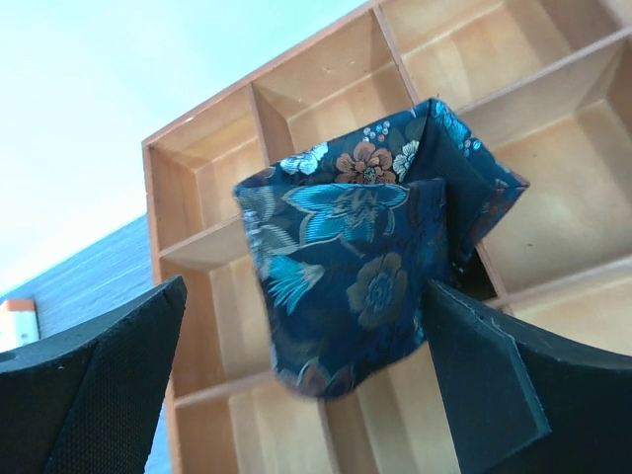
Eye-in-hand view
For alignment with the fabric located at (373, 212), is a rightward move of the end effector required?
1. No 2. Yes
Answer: 2.
